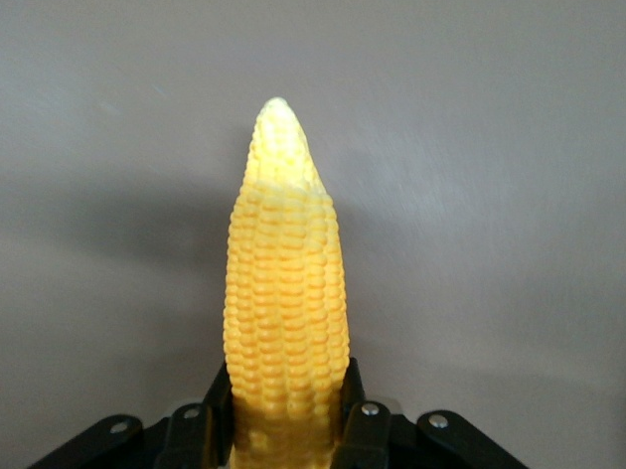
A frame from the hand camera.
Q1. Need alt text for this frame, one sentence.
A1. A yellow ear of corn stands upright between two black gripper fingers against a plain grey background.

Q2. Could you check which is nearer to the camera, the corn @ <284, 285> or the spot at pixel <65, 77>?
A2. the corn @ <284, 285>

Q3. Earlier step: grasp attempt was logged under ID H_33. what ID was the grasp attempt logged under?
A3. H_33

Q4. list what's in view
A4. corn cob, black gripper fingers, plain grey surface

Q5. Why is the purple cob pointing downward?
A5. It's actually yellow, and its tip points up.

